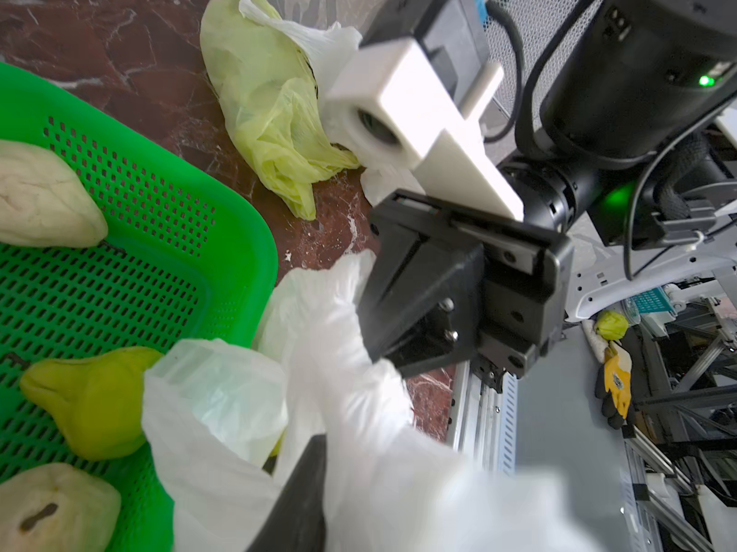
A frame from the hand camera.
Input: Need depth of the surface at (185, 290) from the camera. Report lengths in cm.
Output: I'd estimate 31.3cm.
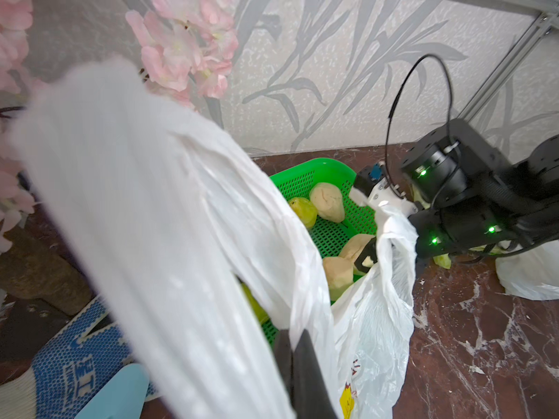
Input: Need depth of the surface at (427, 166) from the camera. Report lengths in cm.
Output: I'd estimate 22.4cm.
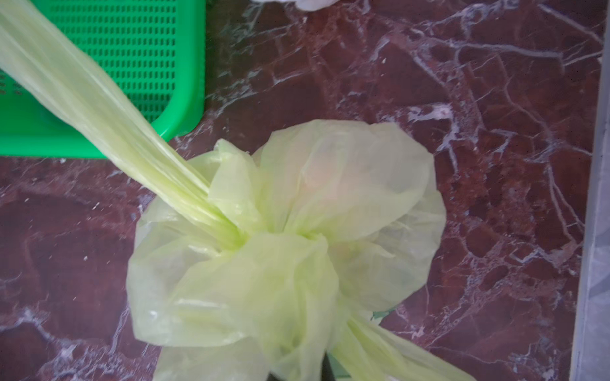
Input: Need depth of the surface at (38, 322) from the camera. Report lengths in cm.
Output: I'd estimate 26.5cm.
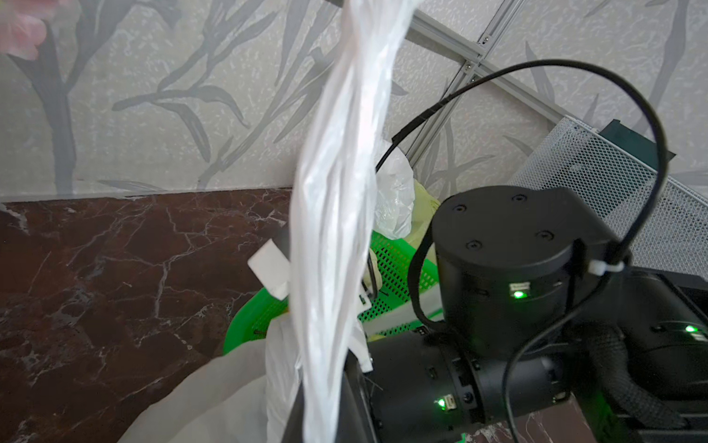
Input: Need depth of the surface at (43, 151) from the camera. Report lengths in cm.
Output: I'd estimate 38.7cm.
